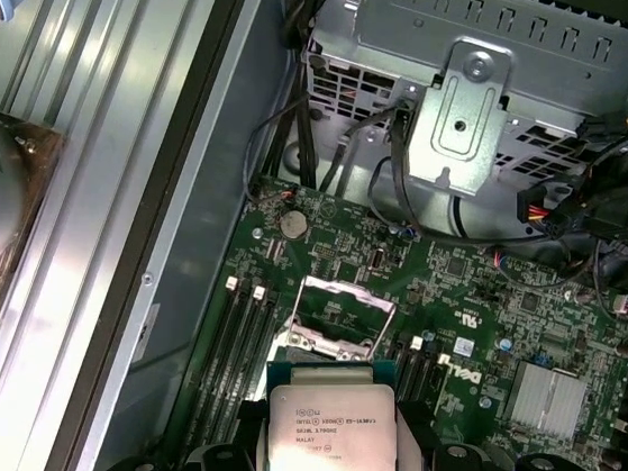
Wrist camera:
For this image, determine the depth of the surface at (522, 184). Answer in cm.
about 35 centimetres
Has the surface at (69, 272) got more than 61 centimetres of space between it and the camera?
nope
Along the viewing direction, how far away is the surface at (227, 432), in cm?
about 31 centimetres
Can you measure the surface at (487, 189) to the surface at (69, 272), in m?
about 0.34 metres
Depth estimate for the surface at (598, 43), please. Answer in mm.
about 257 millimetres
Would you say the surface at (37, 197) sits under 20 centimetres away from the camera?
nope
